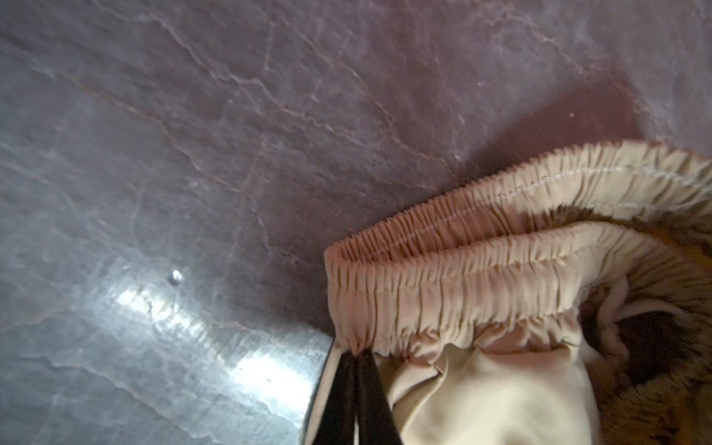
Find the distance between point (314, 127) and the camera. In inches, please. 3.4 inches
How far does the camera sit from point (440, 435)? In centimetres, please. 10.2 centimetres
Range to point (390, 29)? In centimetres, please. 8.6 centimetres
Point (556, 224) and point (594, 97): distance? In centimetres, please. 5.7 centimetres
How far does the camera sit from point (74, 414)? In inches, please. 3.4 inches
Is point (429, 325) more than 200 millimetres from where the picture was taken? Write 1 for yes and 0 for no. 0
